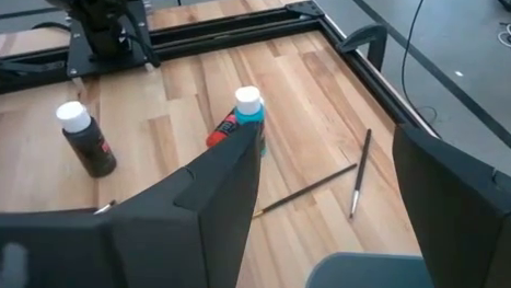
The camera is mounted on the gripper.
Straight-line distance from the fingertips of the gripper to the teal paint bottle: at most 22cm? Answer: No
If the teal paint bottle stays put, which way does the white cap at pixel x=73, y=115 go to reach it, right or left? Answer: right
